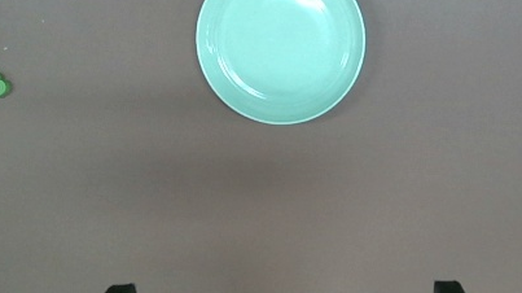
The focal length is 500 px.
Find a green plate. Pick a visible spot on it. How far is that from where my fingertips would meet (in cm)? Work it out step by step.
Where the fingertips would meet: pixel (285, 291), depth ≈ 16.4 cm
Green plate: pixel (280, 38), depth ≈ 60.5 cm
Forward = object depth - fingertip depth = 60.5 - 16.4 = 44.1 cm
Right of the fingertips ≈ -3.6 cm
Down from the fingertips ≈ -14.4 cm
Total distance = √(forward² + right² + down²) = √(44.1² + (-3.6)² + (-14.4)²) = 46.5 cm
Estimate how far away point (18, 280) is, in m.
0.680
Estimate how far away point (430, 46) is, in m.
0.605
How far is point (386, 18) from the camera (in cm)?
60.1
